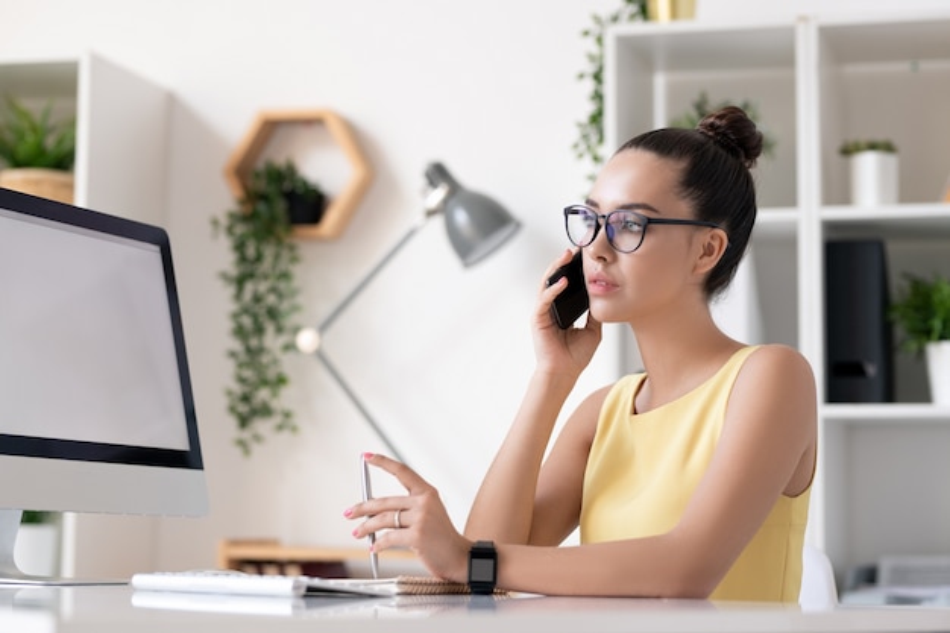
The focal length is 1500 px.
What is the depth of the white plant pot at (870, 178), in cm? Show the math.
Endpoints: (873, 150), (873, 206)
Actual span ≈ 11.6 cm
Span in the image = 206 − 150 = 56 px
Distance = focal length × actual span ÷ span in the image = 1500 × 11.6 ÷ 56 = 310.7 cm
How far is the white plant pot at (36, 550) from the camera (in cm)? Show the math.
Endpoints: (37, 524), (37, 575)
Actual span ≈ 11.3 cm
Span in the image = 575 − 524 = 51 px
Distance = focal length × actual span ÷ span in the image = 1500 × 11.3 ÷ 51 = 332.4 cm
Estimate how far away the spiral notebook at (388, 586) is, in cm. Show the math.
Endpoints: (308, 585), (468, 586)
Actual span ≈ 14.3 cm
Span in the image = √((468 − 308)² + (586 − 585)²) = 160 px
Distance = focal length × actual span ÷ span in the image = 1500 × 14.3 ÷ 160 = 134.1 cm
